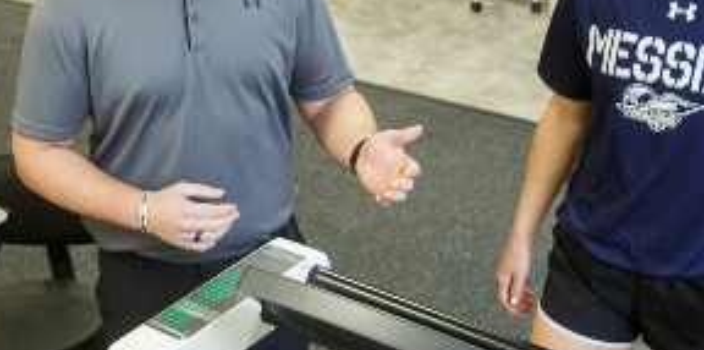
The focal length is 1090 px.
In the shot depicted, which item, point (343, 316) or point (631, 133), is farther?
point (631, 133)

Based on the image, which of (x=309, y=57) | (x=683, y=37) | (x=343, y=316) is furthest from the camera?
(x=309, y=57)

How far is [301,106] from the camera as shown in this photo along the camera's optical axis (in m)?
2.02

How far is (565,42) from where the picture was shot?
1.81 meters

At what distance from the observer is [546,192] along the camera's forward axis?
76.4 inches

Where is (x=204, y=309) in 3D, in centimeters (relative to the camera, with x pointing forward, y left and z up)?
(111, 15, -14)

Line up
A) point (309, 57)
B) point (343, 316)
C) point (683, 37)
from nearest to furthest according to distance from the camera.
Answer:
point (343, 316), point (683, 37), point (309, 57)

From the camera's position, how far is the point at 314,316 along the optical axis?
1053 mm

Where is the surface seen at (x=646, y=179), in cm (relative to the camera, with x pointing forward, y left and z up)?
(171, -46, -1)

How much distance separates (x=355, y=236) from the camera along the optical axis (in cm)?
367

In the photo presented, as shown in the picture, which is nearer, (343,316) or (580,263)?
(343,316)

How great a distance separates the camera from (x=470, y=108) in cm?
462

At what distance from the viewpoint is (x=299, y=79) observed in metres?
1.96

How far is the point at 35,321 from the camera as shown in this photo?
2.31 meters

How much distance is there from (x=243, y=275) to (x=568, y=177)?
951 millimetres

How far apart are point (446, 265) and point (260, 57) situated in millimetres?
1786

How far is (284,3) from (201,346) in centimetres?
91

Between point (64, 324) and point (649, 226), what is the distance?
1234 millimetres

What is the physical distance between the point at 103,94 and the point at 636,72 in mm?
852

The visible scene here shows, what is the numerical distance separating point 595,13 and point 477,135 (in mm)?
2652

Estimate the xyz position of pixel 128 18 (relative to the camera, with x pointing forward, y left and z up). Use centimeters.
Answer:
(174, 36, 25)

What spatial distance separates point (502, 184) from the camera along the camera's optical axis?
398cm

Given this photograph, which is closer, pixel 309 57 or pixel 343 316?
pixel 343 316
